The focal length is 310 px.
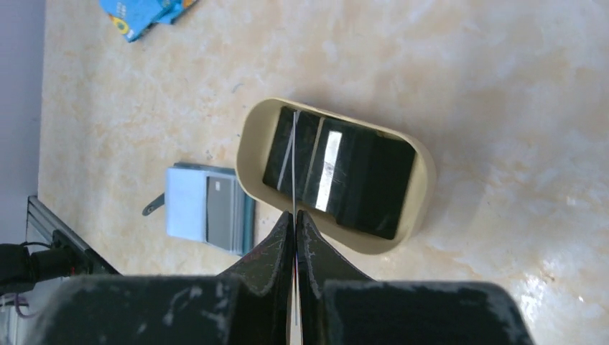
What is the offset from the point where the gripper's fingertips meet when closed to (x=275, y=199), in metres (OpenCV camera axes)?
(-0.026, 0.004, 0.165)

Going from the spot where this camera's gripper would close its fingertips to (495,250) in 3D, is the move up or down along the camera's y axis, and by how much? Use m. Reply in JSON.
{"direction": "down", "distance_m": 0.037}

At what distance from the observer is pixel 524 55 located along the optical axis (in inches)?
8.59

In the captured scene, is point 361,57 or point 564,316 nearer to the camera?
point 564,316

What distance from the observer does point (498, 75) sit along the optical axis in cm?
22.7

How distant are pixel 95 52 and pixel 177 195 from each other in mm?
388

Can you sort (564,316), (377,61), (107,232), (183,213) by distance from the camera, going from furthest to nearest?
(107,232)
(183,213)
(377,61)
(564,316)

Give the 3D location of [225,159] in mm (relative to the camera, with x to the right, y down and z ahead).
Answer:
(-100, -19, 395)

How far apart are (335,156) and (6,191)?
0.96 meters

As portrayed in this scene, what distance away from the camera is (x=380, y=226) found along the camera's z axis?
0.883ft

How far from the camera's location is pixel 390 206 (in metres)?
0.27

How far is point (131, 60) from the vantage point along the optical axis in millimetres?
518

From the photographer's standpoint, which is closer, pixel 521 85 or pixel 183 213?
pixel 521 85

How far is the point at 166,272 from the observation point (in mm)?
481

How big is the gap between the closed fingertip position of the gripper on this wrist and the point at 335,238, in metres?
0.12

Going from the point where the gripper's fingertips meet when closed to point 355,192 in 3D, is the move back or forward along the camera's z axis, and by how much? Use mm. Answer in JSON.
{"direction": "forward", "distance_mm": 129}

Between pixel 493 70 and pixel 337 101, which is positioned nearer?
pixel 493 70

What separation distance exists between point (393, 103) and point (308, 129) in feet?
0.27

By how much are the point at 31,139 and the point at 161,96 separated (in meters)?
0.60

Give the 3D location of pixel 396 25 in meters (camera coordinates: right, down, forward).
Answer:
(0.079, -0.130, 0.269)

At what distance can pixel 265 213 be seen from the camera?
36.0 centimetres

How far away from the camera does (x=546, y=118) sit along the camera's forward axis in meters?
0.21

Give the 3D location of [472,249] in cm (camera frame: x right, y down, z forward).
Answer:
(13.1, 5.8, 24.1)

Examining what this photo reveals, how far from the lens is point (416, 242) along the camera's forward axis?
26.5 centimetres

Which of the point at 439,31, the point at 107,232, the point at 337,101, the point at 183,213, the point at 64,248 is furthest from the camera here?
the point at 64,248

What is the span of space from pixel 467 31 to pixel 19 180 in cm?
106.0

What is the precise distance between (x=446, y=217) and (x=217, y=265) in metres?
0.29
